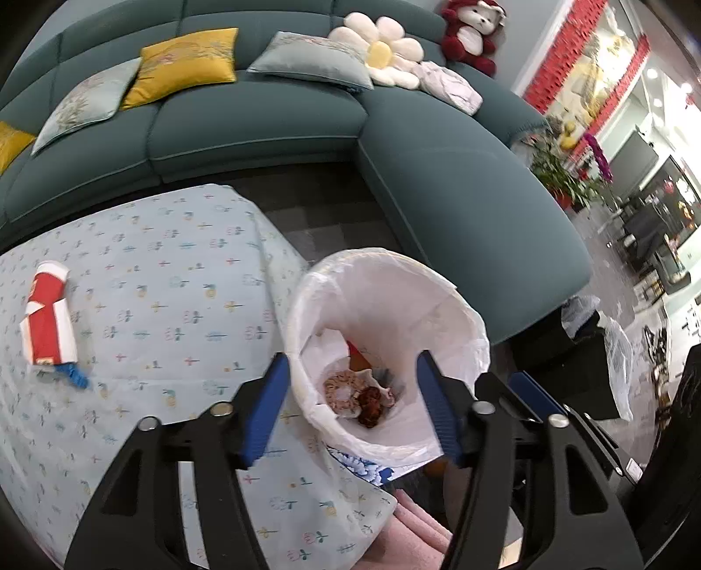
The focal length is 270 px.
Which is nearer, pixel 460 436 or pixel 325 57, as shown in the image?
pixel 460 436

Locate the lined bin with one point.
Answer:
(394, 281)

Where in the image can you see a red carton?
(46, 316)

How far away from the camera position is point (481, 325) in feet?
1.066

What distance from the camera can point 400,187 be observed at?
2.162 ft

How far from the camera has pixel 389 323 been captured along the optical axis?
457 millimetres

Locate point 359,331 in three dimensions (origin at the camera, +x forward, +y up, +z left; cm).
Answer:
(48.4, -8.3, -1.5)

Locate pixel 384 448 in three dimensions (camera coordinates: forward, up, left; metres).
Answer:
(0.221, -0.155, -0.031)

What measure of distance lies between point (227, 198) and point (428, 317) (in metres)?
0.358

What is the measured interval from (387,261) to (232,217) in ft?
0.746

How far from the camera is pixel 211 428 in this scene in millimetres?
68

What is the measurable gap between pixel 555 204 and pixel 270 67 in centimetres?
112.7

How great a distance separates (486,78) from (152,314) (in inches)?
69.06

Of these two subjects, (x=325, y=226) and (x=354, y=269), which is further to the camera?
(x=325, y=226)

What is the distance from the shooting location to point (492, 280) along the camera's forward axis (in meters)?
0.516

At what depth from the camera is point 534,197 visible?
0.717 meters

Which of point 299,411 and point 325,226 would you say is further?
point 325,226

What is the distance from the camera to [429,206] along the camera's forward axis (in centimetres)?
59.7

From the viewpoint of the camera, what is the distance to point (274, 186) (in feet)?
3.316

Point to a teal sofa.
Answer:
(263, 127)
